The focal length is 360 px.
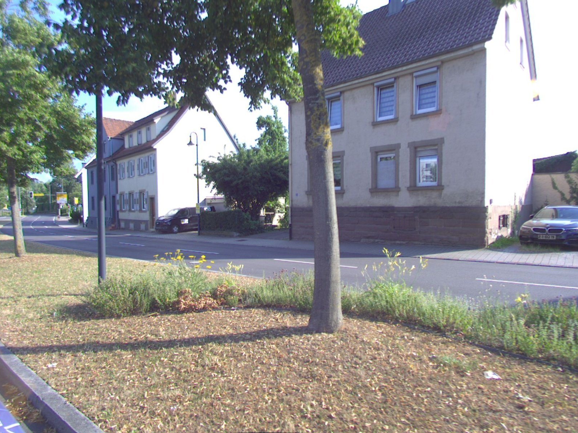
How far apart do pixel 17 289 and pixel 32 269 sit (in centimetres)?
327

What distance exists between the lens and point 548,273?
908 centimetres

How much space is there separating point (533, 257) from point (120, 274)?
39.4 feet

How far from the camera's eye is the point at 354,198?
1657 centimetres

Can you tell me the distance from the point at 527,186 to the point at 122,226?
106ft

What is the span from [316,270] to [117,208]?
3119cm

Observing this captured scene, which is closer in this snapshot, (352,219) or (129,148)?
(352,219)

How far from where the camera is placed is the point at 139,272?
8.80 metres

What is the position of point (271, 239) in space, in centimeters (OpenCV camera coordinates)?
(-101, 127, 2049)

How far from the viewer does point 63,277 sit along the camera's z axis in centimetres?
812

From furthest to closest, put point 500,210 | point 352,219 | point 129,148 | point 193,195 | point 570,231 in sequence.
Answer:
point 129,148 > point 193,195 > point 352,219 > point 500,210 > point 570,231

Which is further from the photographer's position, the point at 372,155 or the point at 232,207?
the point at 232,207

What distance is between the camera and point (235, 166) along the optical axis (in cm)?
2330

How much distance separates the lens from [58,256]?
39.5ft

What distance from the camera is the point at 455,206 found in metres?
13.8

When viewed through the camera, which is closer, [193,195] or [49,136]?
[49,136]

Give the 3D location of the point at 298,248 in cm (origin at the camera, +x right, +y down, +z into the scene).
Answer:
(41, 140, 1608)

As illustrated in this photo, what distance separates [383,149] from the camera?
1561 cm

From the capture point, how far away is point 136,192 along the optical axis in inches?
1257

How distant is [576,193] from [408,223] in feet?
34.7

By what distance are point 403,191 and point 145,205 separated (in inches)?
902

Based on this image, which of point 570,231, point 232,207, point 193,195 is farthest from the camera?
point 193,195

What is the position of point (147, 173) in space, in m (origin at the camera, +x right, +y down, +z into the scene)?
(-12.06, -3.53, 29.98)
